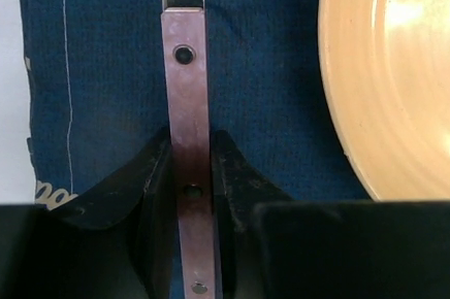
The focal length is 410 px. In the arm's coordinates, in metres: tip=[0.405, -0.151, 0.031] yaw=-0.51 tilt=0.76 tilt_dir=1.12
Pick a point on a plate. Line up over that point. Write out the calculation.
Plate: pixel (430, 20)
Spot straight below the gripper: (196, 134)
Gap right in the image ≈ 0.085 m
Gap up in the image ≈ 0.041 m
Image right, in the arm's axes = (cos(yaw), sin(yaw)) = (cos(-0.51), sin(-0.51)) = (0.873, -0.488)
Image up, in the arm's axes = (-sin(yaw), cos(yaw)) = (0.488, 0.873)
Move = gap right × image right + gap up × image up = 0.085 × (0.873, -0.488) + 0.041 × (0.488, 0.873) = (0.094, -0.006) m
New position = tip + move = (0.405, -0.151) + (0.094, -0.006) = (0.499, -0.157) m
Length of the move = √(0.094² + (-0.006)²) = 0.094 m
Lined up before the move (within 0.02 m)? 0.094 ≥ 0.02, so no
